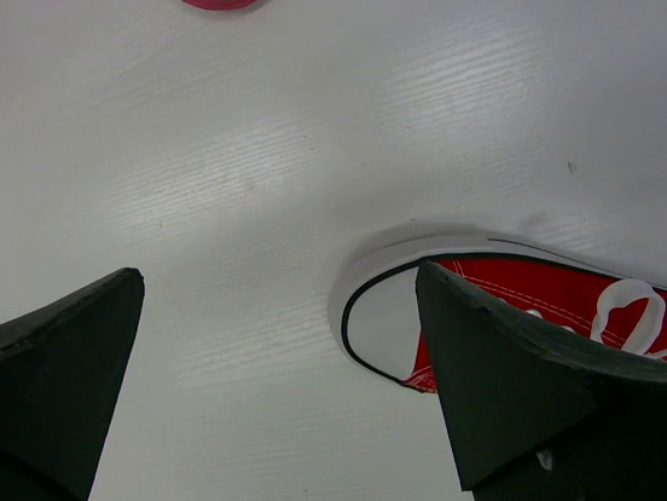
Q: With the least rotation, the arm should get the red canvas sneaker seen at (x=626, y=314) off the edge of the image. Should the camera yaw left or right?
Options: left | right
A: left
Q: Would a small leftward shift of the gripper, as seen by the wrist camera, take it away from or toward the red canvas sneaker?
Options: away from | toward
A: away from
